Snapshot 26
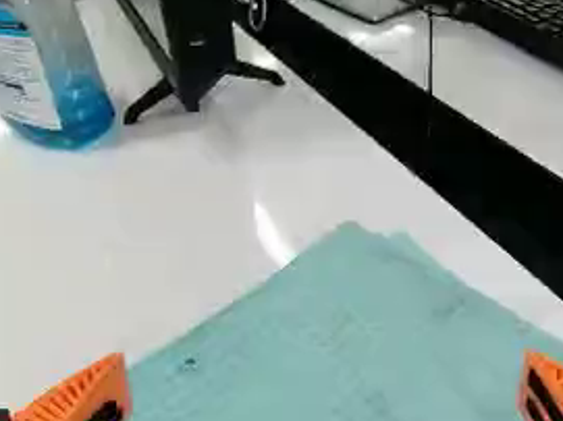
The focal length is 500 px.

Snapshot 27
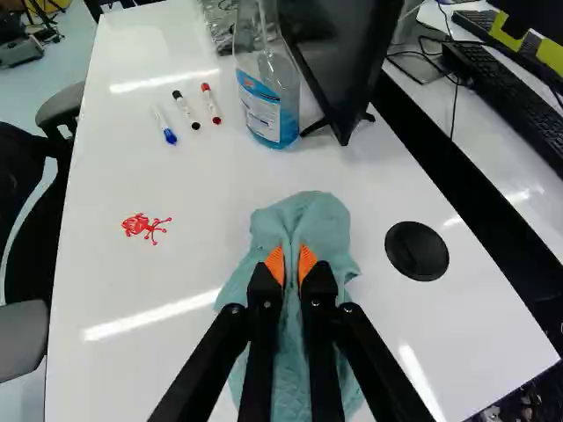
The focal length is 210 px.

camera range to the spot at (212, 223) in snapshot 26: 35.7cm
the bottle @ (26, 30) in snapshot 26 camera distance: 37.1cm
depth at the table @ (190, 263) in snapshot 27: 29.6cm
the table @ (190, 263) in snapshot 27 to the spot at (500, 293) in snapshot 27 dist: 42.5cm
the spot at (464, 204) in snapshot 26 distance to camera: 44.9cm
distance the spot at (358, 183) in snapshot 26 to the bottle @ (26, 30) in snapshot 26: 25.8cm
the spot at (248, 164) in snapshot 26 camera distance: 40.8cm
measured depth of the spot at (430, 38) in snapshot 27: 53.2cm
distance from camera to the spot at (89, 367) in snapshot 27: 24.0cm
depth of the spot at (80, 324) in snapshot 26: 29.4cm
